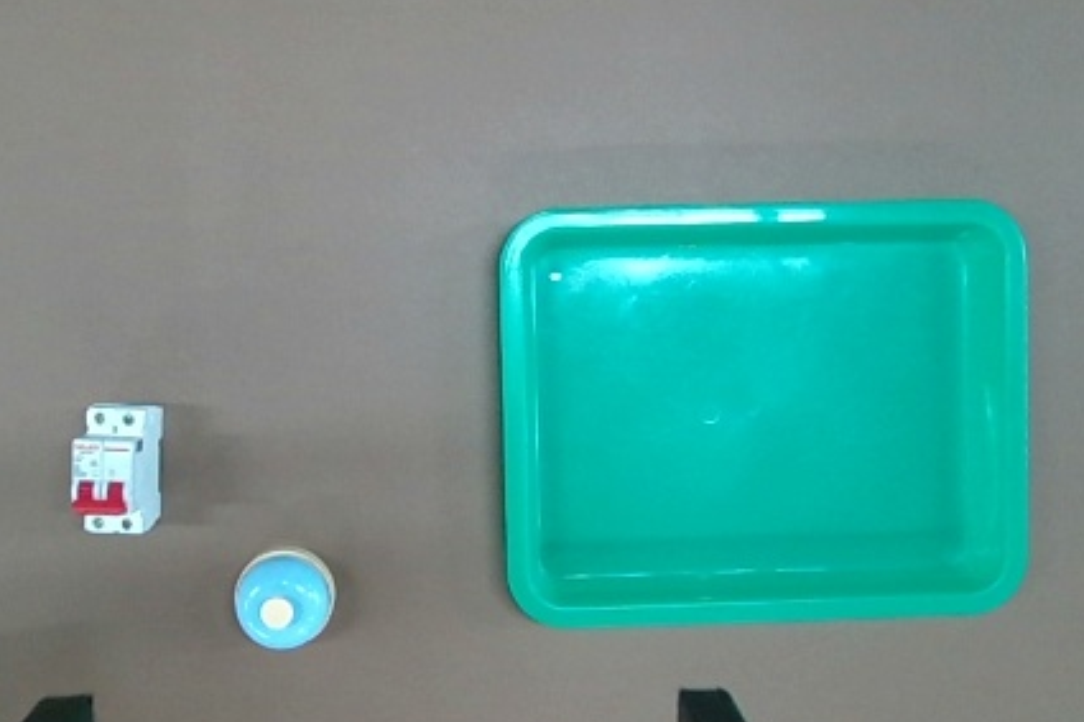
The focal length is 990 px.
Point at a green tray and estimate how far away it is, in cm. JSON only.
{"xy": [766, 404], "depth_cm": 64.8}
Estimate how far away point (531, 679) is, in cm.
65.6
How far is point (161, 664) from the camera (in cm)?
65.4
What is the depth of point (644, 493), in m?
0.65
